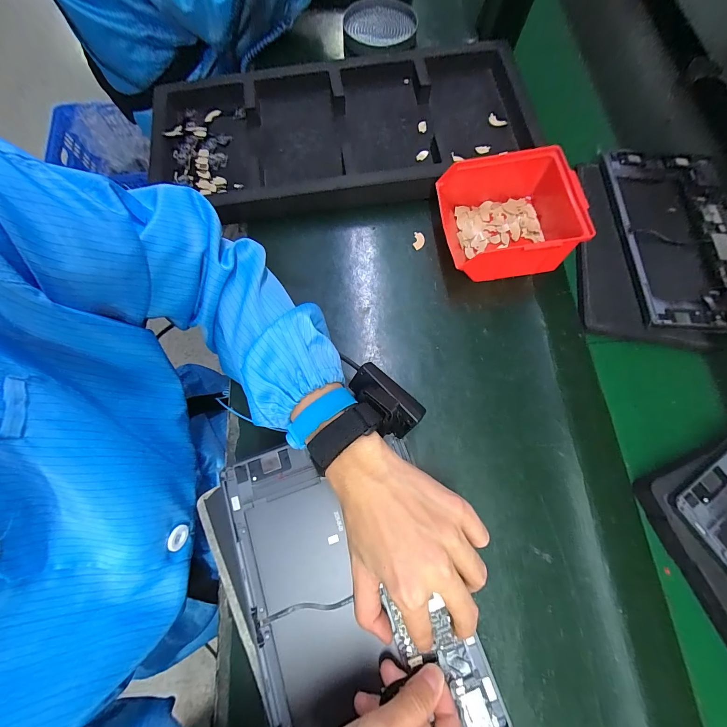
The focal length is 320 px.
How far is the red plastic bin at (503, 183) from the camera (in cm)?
35.6
